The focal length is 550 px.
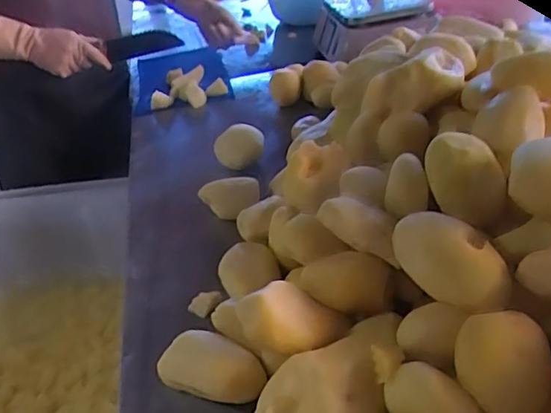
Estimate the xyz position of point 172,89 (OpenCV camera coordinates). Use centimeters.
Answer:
(-19.8, -22.7, 107.7)

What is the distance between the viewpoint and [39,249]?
1.228 metres

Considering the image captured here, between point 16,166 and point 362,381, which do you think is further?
point 16,166

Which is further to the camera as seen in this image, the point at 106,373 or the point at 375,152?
the point at 106,373

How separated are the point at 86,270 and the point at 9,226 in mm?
189

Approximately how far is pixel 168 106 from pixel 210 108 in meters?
0.078

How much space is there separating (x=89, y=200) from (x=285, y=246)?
0.754m

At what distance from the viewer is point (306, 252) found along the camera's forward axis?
1.585ft

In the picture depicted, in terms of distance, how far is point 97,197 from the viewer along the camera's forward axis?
114.2 cm

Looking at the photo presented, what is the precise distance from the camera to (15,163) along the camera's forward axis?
1149 mm

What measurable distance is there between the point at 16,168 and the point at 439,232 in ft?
3.316

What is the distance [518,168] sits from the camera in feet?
1.286

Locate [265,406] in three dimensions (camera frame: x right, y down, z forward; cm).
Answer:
(-0.7, 14.3, 39.4)

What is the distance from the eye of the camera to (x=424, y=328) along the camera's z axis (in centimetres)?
39.2

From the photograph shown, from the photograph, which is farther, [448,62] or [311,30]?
[311,30]

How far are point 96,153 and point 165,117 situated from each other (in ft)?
0.590

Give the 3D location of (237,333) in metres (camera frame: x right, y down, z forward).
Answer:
(-0.033, 0.110, 0.479)

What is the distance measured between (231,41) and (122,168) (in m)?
0.340

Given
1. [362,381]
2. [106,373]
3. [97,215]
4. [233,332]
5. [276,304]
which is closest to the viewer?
[362,381]

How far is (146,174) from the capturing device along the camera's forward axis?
0.825 metres

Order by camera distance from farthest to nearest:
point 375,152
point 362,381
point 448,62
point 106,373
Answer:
point 106,373, point 375,152, point 448,62, point 362,381

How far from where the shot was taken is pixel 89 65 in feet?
3.418

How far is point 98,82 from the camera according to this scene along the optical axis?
3.567ft
